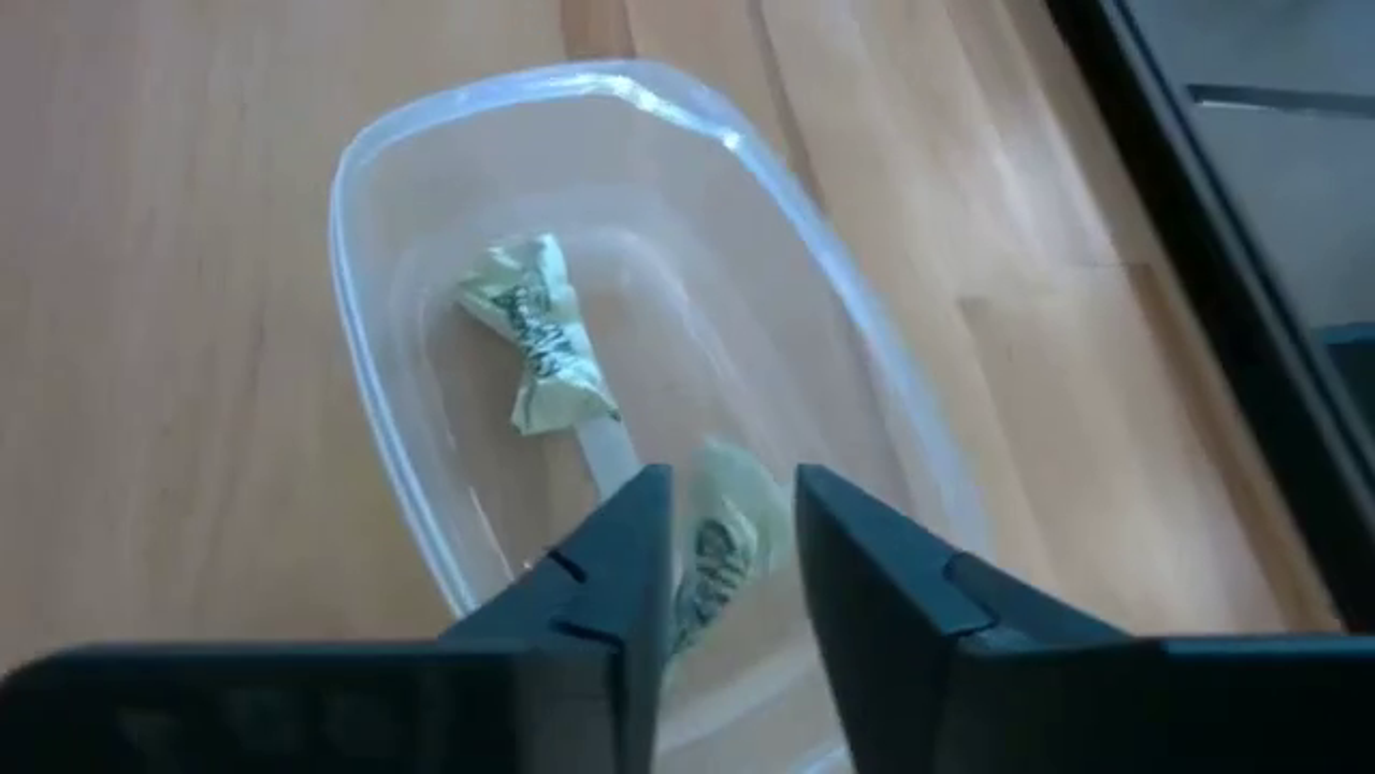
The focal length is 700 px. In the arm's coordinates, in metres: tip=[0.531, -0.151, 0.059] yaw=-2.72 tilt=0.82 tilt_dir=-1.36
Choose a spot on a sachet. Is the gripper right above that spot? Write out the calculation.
Sachet: pixel (716, 547)
Spot straight below the gripper: (677, 565)
Gap right in the image ≈ 0.008 m
Gap up in the image ≈ 0.004 m
Image right, in the arm's axes = (cos(yaw), sin(yaw)) = (cos(-2.72), sin(-2.72)) = (-0.912, -0.409)
Image up, in the arm's axes = (-sin(yaw), cos(yaw)) = (0.409, -0.912)
Move = gap right * image right + gap up * image up = 0.008 * (-0.912, -0.409) + 0.004 * (0.409, -0.912) = (-0.006, -0.007) m
Target = tip + move = (0.531, -0.151) + (-0.006, -0.007) = (0.525, -0.158) m
Distance to move = sqrt((-0.006)^2 + (-0.007)^2) = 0.009 m
Lined up (within 0.02 m)? 0.009 < 0.02, so yes
